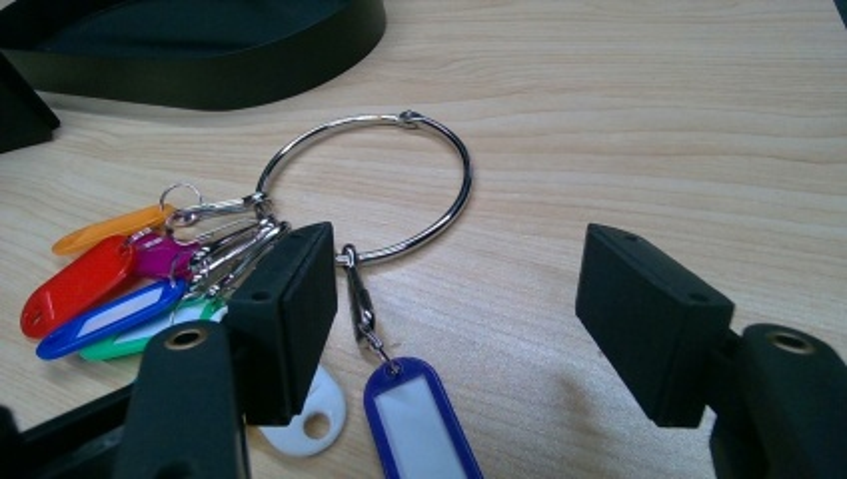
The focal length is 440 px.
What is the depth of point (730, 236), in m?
0.137
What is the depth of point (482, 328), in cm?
12.9
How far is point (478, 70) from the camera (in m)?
0.221
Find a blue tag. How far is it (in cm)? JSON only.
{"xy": [414, 424], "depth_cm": 11.0}
